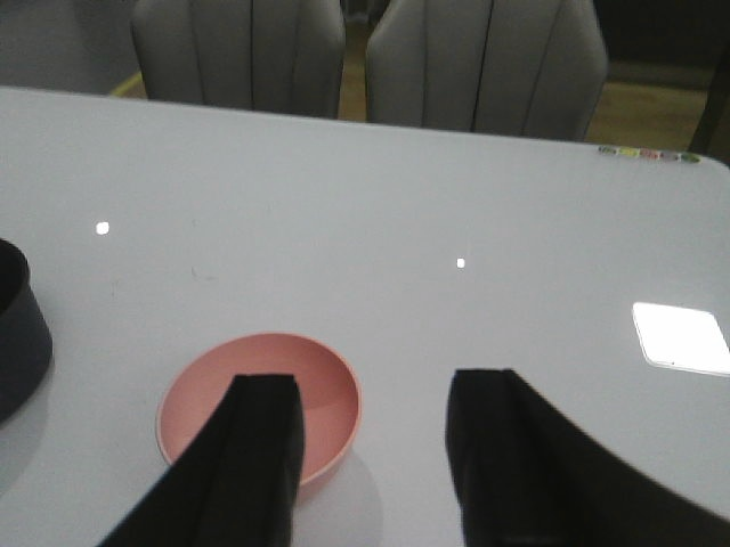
**Please report the distance between the lens and the point at (610, 425). (Unit: mm) No need to be exact.**
441 mm

**Please report the distance between the lens and the point at (542, 129). (Unit: mm) No need to be exact.**
1176 mm

**Please report the distance between the lens and the point at (394, 400). (Unit: mm) No need to be exact.**
453 mm

